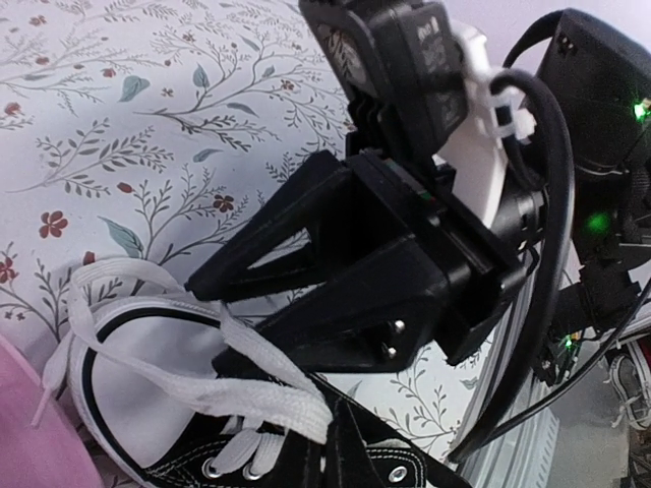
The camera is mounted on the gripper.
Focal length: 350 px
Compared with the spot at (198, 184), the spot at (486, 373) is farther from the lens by 7.4 centimeters.
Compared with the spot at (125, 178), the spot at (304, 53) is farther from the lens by 18.3 centimeters.
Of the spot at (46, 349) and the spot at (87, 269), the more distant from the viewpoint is the spot at (87, 269).
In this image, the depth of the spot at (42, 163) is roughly 15.0 centimeters.
